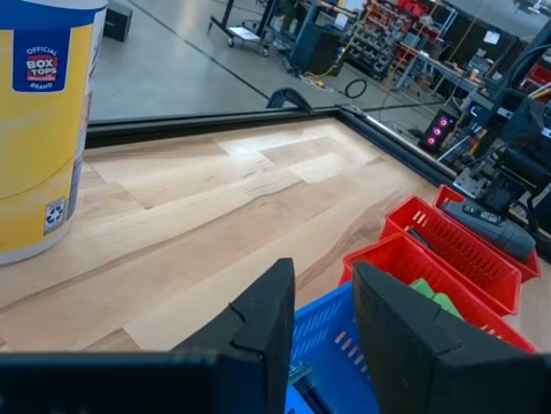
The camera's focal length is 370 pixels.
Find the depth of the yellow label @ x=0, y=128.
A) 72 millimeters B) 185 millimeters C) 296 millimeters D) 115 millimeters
B) 185 millimeters

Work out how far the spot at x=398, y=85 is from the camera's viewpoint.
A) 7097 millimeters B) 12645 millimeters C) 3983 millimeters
C) 3983 millimeters

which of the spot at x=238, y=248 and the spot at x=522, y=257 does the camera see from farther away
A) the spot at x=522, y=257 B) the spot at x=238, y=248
A) the spot at x=522, y=257

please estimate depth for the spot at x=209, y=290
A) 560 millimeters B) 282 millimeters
B) 282 millimeters

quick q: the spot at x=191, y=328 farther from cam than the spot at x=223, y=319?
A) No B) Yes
B) Yes

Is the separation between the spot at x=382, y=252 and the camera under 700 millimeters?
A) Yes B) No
A) Yes

